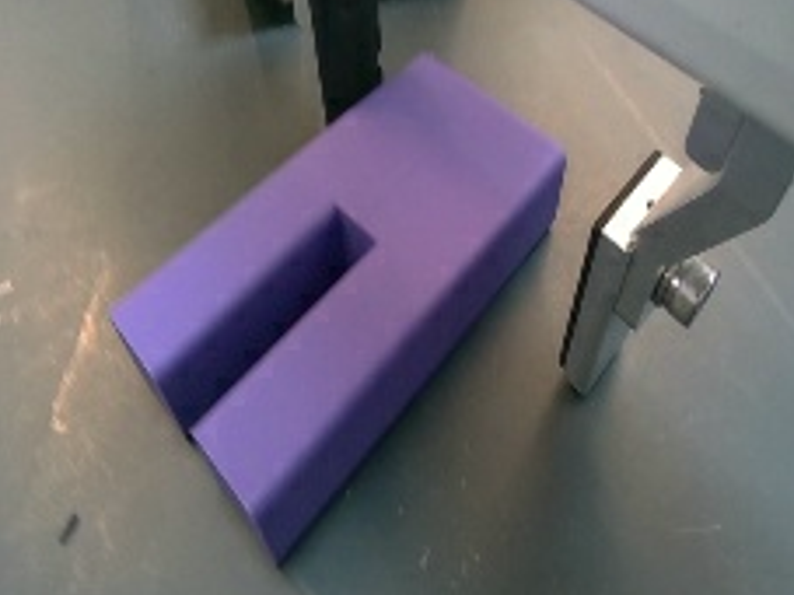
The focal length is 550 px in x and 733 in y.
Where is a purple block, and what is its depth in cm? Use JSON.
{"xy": [362, 215], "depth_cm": 12.9}
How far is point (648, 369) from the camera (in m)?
0.133
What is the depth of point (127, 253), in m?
0.151
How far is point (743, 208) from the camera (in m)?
0.082
